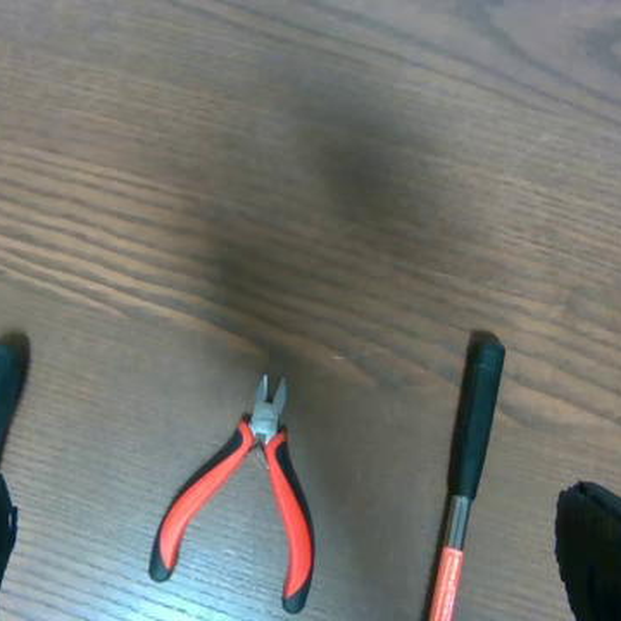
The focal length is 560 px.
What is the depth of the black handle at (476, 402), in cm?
28.7
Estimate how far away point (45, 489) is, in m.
0.272
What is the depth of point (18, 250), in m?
0.301
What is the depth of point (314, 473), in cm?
28.1
